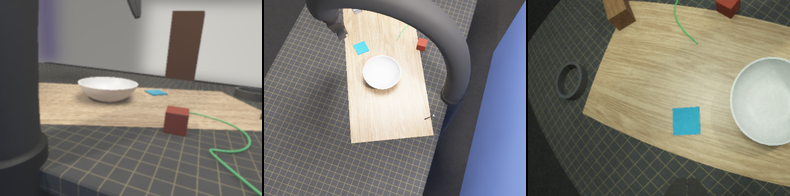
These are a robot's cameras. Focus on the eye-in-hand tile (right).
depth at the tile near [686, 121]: 34.6 centimeters
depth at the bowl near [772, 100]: 29.9 centimeters
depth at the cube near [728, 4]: 32.6 centimeters
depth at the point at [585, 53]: 47.1 centimeters
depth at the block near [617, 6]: 39.8 centimeters
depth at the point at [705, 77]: 35.3 centimeters
